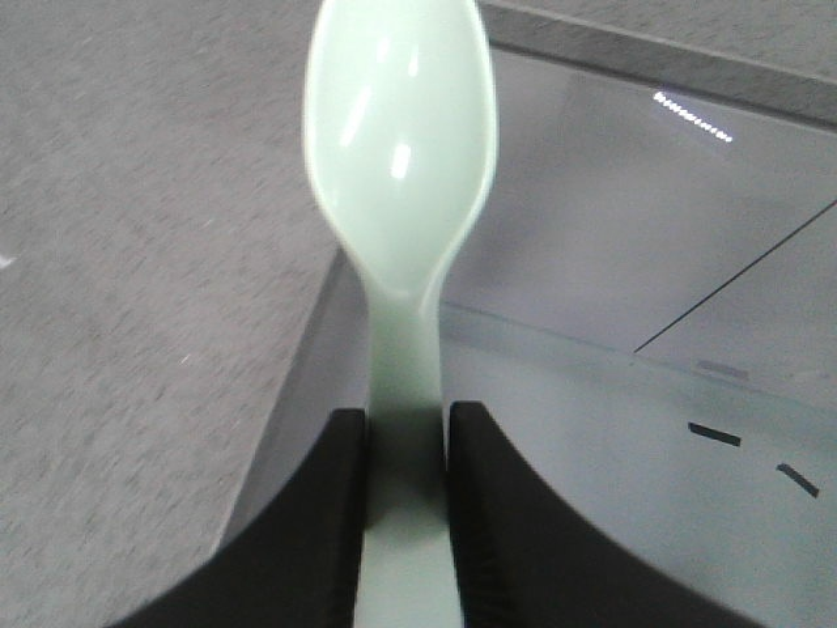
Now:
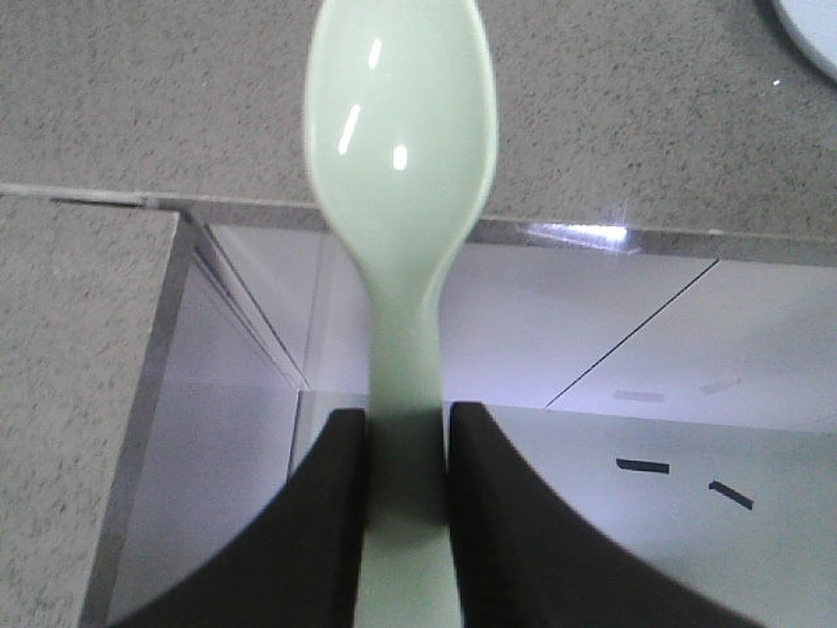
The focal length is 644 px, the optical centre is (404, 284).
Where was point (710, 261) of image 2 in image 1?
out of view
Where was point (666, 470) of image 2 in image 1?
[736, 443]
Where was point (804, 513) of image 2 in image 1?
out of view
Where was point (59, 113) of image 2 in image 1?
out of view
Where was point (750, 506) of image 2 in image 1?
[814, 494]
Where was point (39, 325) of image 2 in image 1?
hidden
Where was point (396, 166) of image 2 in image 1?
moved
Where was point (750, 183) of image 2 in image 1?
out of view
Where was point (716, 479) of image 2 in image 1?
[785, 461]
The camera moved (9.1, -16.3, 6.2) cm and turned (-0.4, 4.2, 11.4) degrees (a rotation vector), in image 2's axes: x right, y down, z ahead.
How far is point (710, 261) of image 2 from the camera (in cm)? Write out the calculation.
Match in image 1: out of view, so can't triangulate
Depth ≈ 48.6 cm
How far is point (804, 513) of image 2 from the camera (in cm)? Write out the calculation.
Match in image 1: out of view, so can't triangulate
Depth ≈ 111.3 cm
